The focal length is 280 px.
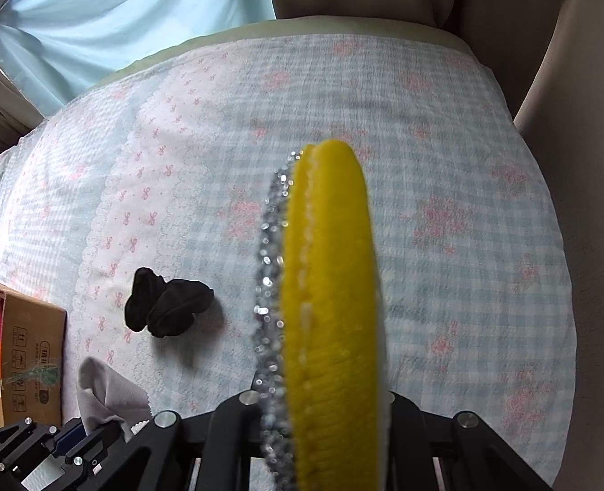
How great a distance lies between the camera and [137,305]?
187mm

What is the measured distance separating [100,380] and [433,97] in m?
0.430

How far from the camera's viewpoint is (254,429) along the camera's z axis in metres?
0.069

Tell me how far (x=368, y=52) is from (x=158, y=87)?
1.144 feet

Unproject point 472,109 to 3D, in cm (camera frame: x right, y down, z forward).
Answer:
(19.7, -16.9, 25.4)

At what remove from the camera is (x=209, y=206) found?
26.0 cm

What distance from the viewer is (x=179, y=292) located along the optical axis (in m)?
0.193

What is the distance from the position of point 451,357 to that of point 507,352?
0.169 feet

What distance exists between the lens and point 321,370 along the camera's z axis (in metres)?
0.055

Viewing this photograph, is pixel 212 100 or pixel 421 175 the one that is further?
pixel 212 100

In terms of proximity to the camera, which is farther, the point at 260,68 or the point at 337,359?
the point at 260,68

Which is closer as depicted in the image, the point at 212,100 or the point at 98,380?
the point at 98,380

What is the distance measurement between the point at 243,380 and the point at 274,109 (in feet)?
0.924

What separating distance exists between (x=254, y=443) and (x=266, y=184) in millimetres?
222

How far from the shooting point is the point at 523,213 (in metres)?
0.197

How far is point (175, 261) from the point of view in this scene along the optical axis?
0.798 ft

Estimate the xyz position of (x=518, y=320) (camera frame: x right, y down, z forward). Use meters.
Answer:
(0.175, 0.055, 0.166)

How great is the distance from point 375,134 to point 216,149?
0.169 meters

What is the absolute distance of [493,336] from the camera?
168 mm

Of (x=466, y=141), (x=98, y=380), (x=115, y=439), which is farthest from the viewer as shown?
(x=466, y=141)

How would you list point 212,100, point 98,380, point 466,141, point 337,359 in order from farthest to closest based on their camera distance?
point 212,100, point 466,141, point 98,380, point 337,359

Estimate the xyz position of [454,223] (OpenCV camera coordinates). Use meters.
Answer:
(0.128, -0.021, 0.208)

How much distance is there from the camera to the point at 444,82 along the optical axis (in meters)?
0.278
